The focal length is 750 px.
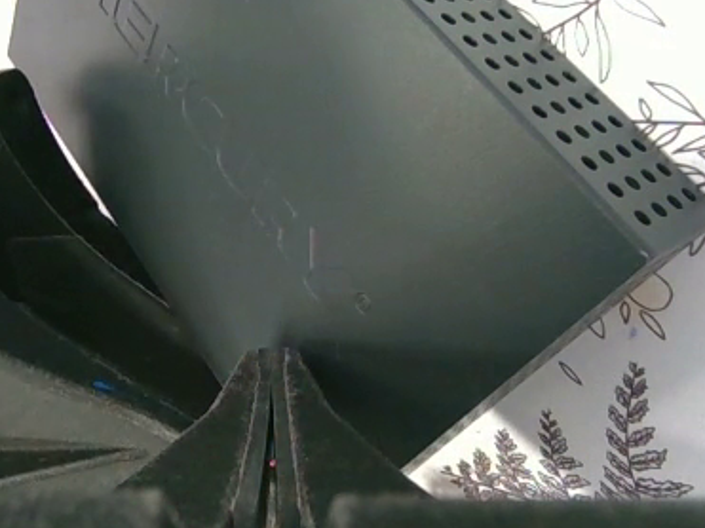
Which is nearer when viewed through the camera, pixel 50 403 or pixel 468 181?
pixel 468 181

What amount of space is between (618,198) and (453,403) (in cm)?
4.4

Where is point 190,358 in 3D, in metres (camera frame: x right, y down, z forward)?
(-0.039, 0.023, 0.179)

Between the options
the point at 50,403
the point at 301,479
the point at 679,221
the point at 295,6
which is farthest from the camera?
the point at 50,403

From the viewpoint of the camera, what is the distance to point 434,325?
0.406ft

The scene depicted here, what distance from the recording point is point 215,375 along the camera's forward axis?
17.7 centimetres

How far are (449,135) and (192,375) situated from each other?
0.095m

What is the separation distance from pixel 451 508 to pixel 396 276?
9.3 cm

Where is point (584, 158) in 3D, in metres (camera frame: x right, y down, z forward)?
(0.032, -0.014, 0.106)

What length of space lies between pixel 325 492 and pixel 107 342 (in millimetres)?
111

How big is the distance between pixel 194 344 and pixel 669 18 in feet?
0.393

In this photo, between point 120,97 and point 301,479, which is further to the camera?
point 120,97

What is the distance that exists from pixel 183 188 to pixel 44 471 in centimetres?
6.8

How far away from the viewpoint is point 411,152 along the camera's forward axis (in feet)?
0.389

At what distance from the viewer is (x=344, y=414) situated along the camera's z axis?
0.477 ft

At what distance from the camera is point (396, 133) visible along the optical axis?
0.392 ft

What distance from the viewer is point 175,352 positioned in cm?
17.8

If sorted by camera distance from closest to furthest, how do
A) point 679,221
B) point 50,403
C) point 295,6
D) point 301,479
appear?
point 301,479 → point 679,221 → point 295,6 → point 50,403

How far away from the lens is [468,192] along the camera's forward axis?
0.372ft

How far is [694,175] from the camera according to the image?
0.115 m

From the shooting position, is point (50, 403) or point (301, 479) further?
point (50, 403)

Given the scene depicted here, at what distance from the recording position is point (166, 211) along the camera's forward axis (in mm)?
169

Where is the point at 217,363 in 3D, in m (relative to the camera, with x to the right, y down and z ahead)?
(-0.032, 0.023, 0.173)
